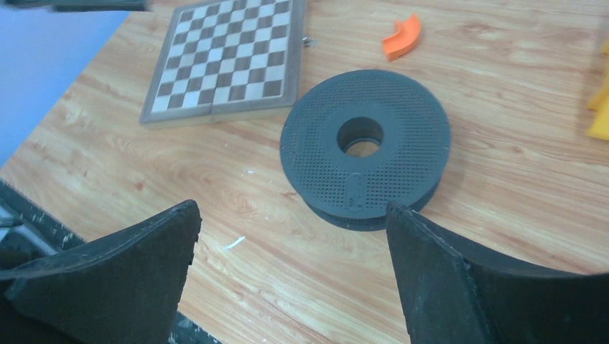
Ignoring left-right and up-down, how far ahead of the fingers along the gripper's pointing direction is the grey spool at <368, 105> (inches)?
8.7in
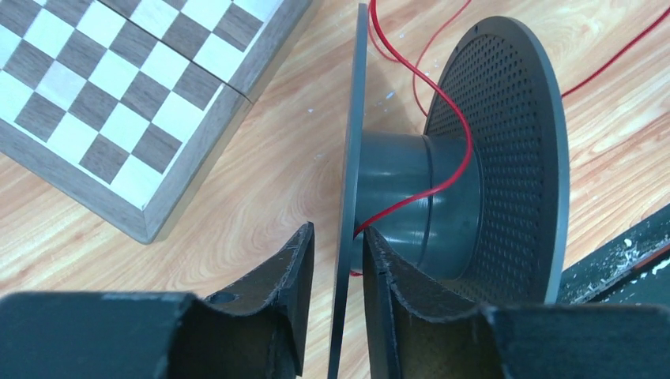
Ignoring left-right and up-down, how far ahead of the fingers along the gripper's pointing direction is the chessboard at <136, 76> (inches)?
6.3in
